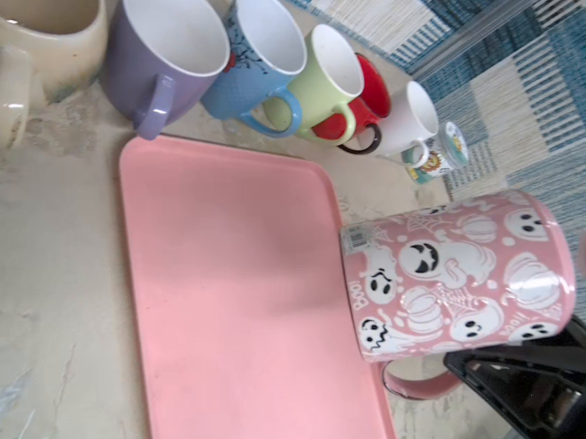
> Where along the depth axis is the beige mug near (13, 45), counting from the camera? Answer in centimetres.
Roughly 19.8 centimetres
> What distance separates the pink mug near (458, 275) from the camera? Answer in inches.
Roughly 7.5 inches
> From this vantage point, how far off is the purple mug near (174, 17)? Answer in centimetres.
Roughly 30.7 centimetres
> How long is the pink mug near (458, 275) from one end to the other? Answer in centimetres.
Roughly 11.5 centimetres
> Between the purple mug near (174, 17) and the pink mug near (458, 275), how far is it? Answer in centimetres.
Roughly 29.8 centimetres
